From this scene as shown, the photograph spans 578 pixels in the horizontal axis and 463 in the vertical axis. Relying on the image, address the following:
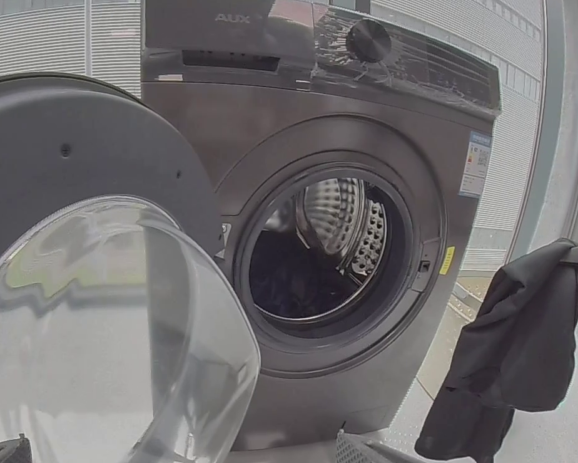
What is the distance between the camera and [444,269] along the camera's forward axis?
628 mm

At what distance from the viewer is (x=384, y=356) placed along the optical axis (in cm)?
65.5

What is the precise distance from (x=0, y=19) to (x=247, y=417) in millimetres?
1421

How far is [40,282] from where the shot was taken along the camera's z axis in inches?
5.84

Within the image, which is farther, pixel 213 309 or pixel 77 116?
pixel 213 309

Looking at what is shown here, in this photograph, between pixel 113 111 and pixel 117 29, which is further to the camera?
pixel 117 29

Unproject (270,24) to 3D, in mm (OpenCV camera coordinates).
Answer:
(-8, -260, 385)

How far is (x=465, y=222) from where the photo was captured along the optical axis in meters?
0.613

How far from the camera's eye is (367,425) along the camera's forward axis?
2.415 ft

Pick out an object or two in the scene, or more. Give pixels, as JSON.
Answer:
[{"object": "garment", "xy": [508, 361]}]

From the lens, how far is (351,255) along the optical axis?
0.740 metres

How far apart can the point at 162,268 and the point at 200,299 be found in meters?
0.054

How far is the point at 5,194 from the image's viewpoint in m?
0.123

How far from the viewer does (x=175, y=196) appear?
28.4cm

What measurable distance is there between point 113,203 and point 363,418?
0.756m

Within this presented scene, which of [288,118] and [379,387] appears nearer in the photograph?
[288,118]

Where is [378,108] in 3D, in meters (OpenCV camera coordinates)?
(0.134, -0.175, 0.474)

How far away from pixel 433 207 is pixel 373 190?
4.29 inches
